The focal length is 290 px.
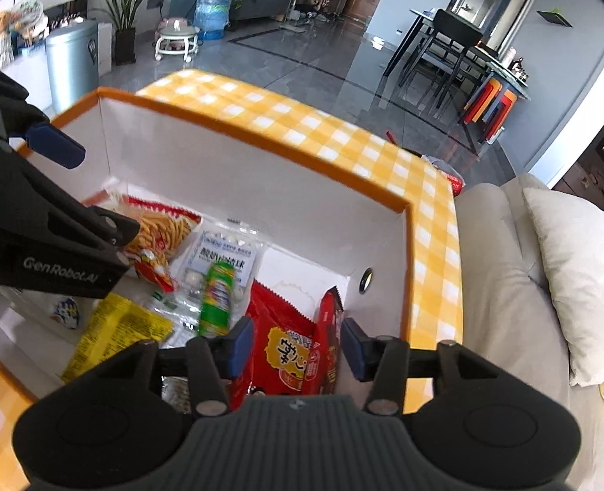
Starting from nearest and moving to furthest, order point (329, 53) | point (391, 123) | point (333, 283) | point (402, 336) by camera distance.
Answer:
1. point (402, 336)
2. point (333, 283)
3. point (391, 123)
4. point (329, 53)

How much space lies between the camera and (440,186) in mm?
474

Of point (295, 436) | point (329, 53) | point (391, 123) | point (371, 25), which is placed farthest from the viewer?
point (371, 25)

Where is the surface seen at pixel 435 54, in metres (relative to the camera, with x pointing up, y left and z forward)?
(1.820, -1.271, 2.133)

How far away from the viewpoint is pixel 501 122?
1901 mm

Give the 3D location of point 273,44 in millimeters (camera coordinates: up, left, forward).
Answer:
(1666, 232, 1999)

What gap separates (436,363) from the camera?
8.3 centimetres

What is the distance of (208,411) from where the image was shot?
0.05 m

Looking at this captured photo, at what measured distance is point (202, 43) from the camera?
165.9 centimetres

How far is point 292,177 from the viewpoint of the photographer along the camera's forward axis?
0.721 ft

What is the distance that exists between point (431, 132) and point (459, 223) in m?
1.43

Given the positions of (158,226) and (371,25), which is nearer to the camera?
(158,226)

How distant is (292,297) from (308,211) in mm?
79

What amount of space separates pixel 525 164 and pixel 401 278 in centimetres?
227.7

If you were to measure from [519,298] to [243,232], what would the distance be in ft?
1.56

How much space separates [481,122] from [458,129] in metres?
0.35

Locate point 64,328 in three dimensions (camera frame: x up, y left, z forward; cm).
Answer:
(-6.0, 17.5, 15.6)

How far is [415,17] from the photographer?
2.97 metres

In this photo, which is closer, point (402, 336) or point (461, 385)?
point (461, 385)

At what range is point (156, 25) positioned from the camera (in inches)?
58.74

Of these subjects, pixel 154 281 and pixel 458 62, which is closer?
pixel 154 281

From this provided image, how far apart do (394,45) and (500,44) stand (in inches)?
63.52

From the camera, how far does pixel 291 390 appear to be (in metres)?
0.18
